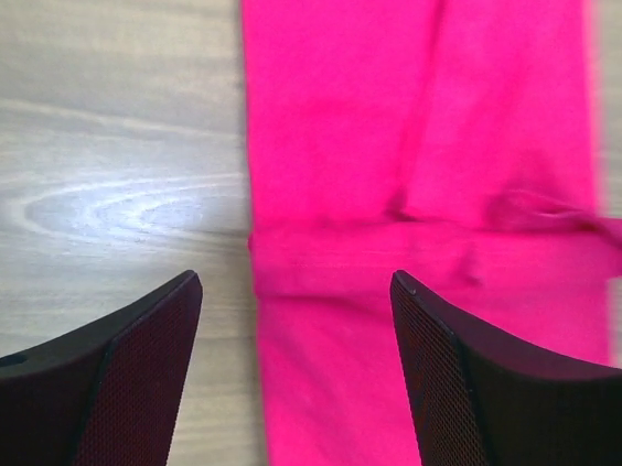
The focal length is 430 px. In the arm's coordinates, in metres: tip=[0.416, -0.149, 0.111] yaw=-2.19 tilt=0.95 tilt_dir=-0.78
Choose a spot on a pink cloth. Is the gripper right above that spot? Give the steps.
Pink cloth: pixel (422, 144)
Where the gripper would land: (264, 264)
Gap right in the image ≈ 0.100 m
Gap up in the image ≈ 0.073 m
Image right, in the arm's axes = (cos(yaw), sin(yaw)) = (cos(-2.19), sin(-2.19)) = (-0.580, -0.814)
Image up, in the arm's axes = (-sin(yaw), cos(yaw)) = (0.814, -0.580)
Move = gap right * image right + gap up * image up = 0.100 * (-0.580, -0.814) + 0.073 * (0.814, -0.580) = (0.001, -0.124) m
New position = tip + move = (0.416, -0.149) + (0.001, -0.124) = (0.417, -0.273) m
Length of the move = sqrt(0.001^2 + (-0.124)^2) = 0.124 m
Lined up (within 0.02 m)? 0.124 >= 0.02, so no
